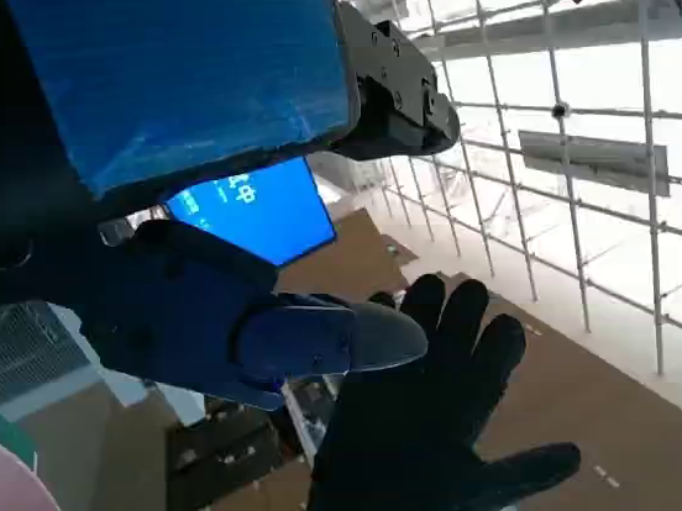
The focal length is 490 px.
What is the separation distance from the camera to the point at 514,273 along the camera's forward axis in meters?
3.990

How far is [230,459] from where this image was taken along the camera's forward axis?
105.24 inches

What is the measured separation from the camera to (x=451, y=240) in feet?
15.452

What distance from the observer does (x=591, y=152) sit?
9.578 feet

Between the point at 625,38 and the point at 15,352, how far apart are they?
271.9 centimetres

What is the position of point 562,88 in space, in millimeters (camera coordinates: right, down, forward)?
(1353, -1020, 2907)

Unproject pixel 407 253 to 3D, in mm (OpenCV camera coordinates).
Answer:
(651, -15, 4738)

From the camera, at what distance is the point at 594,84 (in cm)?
268.2

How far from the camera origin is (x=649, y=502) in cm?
204.8

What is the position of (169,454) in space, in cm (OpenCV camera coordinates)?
(-97.3, 113.9, 276.0)

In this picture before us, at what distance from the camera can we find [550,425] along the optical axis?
249.0 centimetres

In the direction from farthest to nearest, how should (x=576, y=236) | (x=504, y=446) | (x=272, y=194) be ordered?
1. (x=576, y=236)
2. (x=504, y=446)
3. (x=272, y=194)

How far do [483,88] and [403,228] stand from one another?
6.169ft

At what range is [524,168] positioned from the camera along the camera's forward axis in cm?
358.9

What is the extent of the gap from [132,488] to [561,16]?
3.175 meters

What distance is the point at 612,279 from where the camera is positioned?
3.223 metres

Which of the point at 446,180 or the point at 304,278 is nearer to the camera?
the point at 304,278

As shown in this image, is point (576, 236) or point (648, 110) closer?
point (648, 110)

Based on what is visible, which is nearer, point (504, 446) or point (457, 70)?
point (504, 446)

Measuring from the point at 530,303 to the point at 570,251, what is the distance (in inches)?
20.31

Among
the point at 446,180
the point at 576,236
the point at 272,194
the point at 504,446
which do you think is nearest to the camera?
the point at 272,194

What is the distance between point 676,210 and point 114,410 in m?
3.176

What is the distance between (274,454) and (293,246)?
1829 millimetres
